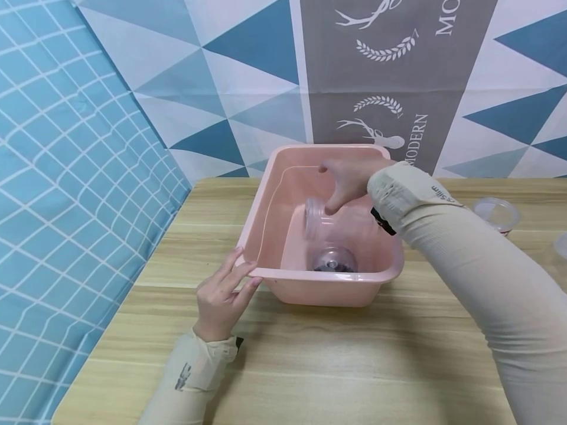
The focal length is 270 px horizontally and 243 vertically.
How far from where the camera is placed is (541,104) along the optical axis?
0.472m

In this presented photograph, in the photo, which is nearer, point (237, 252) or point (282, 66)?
point (237, 252)

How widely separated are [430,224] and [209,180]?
26.46 inches

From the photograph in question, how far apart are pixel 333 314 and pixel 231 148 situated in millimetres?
499

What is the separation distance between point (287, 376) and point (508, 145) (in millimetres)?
675

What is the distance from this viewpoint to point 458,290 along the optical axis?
20.9 centimetres

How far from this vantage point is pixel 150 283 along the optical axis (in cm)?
58.0

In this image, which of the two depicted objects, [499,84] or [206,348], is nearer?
[206,348]

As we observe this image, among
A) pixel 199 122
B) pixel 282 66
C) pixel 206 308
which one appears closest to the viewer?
pixel 206 308

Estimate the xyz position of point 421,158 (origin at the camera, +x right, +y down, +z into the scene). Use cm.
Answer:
(33.0, -14.4, 61.9)

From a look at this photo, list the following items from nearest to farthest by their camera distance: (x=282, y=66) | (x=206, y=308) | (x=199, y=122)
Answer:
1. (x=206, y=308)
2. (x=282, y=66)
3. (x=199, y=122)

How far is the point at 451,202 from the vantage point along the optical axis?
0.234 meters

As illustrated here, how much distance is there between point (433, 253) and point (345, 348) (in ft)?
0.943

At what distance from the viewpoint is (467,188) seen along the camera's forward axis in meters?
0.620

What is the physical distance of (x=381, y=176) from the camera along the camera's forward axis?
26.0 centimetres

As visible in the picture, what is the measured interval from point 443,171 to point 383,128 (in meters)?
0.216

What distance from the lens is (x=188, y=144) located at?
28.44 inches

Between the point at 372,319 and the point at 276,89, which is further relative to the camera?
the point at 276,89

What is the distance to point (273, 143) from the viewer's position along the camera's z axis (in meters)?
0.671

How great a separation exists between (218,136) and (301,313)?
1.627 feet

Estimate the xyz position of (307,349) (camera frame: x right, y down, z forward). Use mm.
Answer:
(40, 244, 438)

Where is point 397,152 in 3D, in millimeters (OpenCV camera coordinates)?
(269, -157, 617)

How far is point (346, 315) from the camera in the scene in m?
0.465
